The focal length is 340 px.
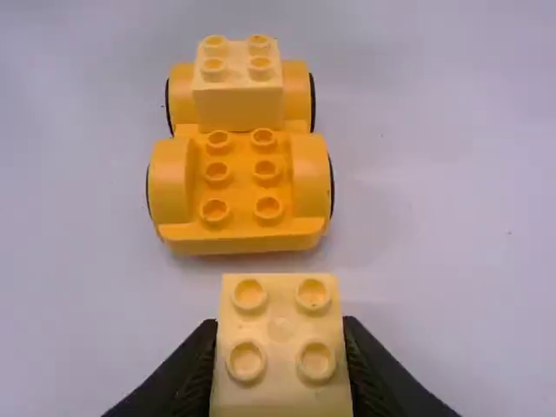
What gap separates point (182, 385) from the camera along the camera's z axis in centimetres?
6.4

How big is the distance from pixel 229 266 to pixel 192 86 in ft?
0.21

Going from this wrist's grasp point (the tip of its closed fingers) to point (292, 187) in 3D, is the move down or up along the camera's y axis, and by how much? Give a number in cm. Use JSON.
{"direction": "up", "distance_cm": 4.3}

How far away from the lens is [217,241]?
10.4cm

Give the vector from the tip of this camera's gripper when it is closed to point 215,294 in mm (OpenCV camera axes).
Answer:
(-22, -8, 18)

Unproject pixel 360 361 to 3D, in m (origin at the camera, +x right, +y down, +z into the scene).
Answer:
(0.018, 0.033, 0.074)

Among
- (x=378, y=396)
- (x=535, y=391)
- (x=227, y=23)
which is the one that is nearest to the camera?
(x=378, y=396)

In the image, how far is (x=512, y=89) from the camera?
0.613 feet

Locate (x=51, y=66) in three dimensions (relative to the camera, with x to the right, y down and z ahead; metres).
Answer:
(-0.132, -0.085, 0.195)

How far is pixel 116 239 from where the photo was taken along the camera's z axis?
4.93 inches

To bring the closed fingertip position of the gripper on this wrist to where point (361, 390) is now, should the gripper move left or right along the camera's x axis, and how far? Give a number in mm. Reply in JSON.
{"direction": "right", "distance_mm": 18}

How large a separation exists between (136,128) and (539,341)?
0.18m

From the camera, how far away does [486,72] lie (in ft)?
0.64

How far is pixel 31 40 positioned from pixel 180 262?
0.653ft

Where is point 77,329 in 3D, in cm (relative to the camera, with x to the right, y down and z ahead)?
(-6.3, 3.6, 10.5)

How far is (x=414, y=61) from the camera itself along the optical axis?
0.20 metres

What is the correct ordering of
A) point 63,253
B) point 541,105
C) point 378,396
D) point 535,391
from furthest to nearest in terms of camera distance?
point 541,105 → point 63,253 → point 535,391 → point 378,396

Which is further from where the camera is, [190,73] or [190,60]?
[190,60]

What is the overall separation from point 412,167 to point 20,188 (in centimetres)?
16.6

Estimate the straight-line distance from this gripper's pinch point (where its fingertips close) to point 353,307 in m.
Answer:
0.03

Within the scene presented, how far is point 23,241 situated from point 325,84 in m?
0.16

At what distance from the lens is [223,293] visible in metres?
0.09

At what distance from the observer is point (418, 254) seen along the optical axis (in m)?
0.12

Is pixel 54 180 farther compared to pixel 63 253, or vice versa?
pixel 54 180

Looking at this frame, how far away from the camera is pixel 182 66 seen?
13.5 centimetres

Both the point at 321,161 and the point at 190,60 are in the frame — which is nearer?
the point at 321,161

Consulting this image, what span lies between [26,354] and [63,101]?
130 mm
